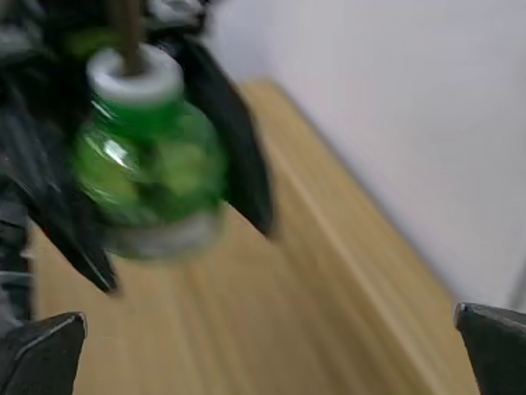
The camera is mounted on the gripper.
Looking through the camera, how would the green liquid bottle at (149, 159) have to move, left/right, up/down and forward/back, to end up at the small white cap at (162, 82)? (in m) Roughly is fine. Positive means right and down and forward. 0.00, -0.02, -0.01
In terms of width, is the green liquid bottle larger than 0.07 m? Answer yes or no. No
